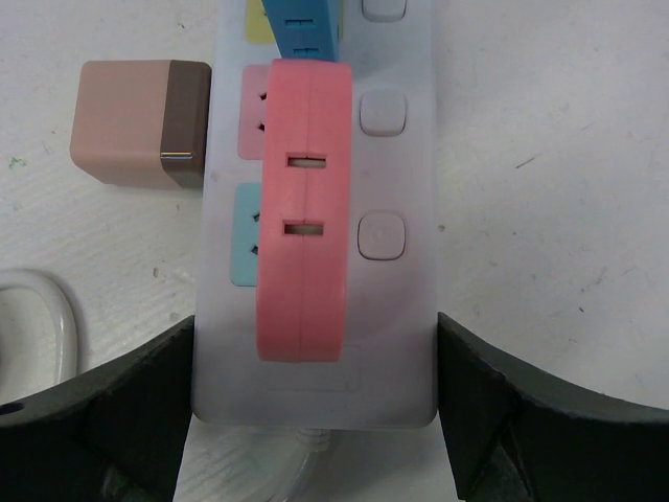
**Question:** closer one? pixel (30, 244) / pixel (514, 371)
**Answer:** Pixel (514, 371) is closest.

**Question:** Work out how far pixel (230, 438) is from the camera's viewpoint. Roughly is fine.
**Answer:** Maybe 15 centimetres.

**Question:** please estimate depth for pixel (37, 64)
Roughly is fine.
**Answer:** Close to 16 centimetres.

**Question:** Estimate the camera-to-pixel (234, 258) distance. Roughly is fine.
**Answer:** The camera is 13 centimetres from pixel (234, 258).

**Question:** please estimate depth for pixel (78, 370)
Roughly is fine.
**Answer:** Somewhere near 15 centimetres.

